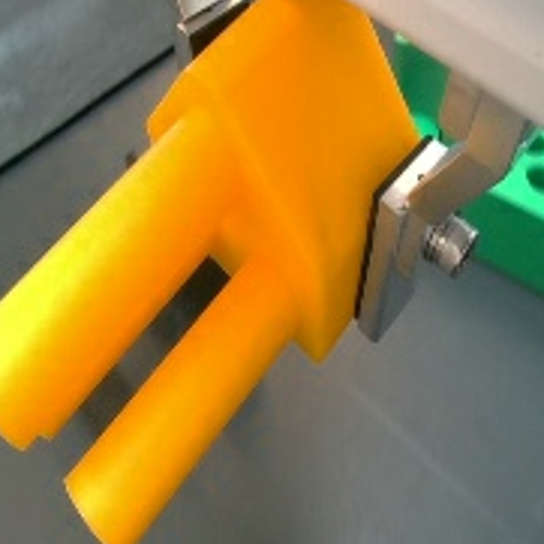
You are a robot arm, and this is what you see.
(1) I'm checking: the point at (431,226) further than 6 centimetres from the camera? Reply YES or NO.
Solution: YES.
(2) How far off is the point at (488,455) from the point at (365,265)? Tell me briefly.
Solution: Roughly 20.9 centimetres in a straight line.
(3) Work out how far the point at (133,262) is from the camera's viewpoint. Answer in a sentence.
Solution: It's about 10.6 centimetres away.
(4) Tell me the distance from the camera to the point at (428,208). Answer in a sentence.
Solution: The depth is 11.1 centimetres.
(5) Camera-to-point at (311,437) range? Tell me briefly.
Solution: 29.8 centimetres or so.
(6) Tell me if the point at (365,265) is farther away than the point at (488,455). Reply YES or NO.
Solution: NO.
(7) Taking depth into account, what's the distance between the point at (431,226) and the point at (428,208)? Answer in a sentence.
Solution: They're about 0.5 centimetres apart.
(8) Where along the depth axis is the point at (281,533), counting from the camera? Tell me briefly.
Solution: 26.8 centimetres.
